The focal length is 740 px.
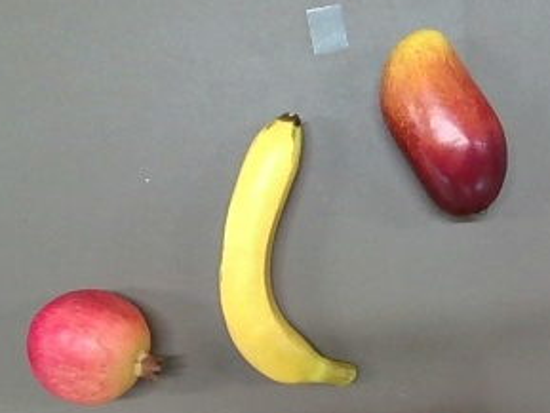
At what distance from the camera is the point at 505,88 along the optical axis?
0.499 metres

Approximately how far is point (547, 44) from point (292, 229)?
21.5 cm

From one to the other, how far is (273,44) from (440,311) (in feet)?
0.712

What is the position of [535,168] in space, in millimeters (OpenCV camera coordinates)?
(180, -27, 498)

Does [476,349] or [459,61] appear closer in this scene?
[459,61]

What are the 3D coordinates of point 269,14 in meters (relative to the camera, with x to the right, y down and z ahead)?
(-0.002, -0.128, 0.520)

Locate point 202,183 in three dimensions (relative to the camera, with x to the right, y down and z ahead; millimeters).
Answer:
(-49, -15, 533)

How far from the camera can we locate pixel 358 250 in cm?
51.9

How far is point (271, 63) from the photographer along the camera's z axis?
522 mm

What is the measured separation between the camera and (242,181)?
19.50 inches

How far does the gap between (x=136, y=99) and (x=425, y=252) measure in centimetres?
22.6

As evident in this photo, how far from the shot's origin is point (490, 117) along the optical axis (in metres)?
0.459

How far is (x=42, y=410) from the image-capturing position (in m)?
0.559

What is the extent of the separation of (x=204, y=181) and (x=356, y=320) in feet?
0.476

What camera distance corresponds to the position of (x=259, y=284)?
1.627 feet

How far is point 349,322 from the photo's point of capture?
0.523 meters

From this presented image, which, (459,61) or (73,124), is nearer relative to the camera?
(459,61)

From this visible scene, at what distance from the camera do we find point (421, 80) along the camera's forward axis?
0.464 meters

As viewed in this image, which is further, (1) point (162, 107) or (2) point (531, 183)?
(1) point (162, 107)

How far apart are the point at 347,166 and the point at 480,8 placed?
0.453 feet

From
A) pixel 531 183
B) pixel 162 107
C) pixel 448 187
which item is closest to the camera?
pixel 448 187

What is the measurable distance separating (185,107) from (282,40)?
81 mm

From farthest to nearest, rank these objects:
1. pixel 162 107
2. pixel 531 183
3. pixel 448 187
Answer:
pixel 162 107 > pixel 531 183 > pixel 448 187
